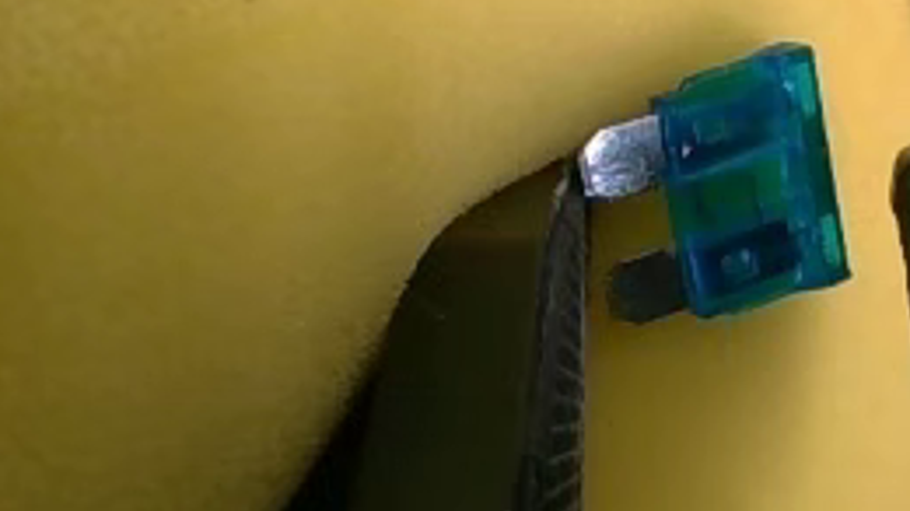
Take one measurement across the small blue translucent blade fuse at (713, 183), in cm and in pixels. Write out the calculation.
Physical size ≈ 1.6 cm
Endpoints: (689, 81), (743, 309)
Size in pixels = √((743 - 689)² + (309 - 81)²) = 234 px
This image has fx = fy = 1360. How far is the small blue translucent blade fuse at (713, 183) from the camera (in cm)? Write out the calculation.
Distance = focal length · physical size / size in pixels = 1360 · 1.6 / 234 = 9.3 cm
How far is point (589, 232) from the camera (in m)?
0.089
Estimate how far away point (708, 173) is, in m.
0.090
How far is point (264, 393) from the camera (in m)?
0.065
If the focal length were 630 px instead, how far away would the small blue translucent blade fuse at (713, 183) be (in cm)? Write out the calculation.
Distance = focal length · physical size / size in pixels = 630 · 1.6 / 234 = 4.3 cm
